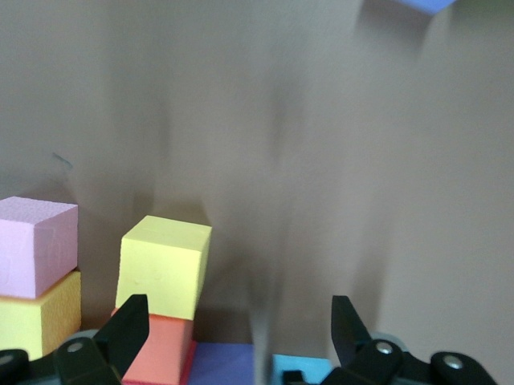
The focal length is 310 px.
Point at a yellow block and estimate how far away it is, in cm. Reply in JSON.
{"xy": [163, 261], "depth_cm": 22.5}
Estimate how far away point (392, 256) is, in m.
0.305
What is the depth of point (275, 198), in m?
0.289
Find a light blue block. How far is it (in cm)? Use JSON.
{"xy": [316, 369], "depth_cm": 32.6}
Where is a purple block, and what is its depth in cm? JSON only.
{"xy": [38, 228], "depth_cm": 23.6}
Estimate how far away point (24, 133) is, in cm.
27.2
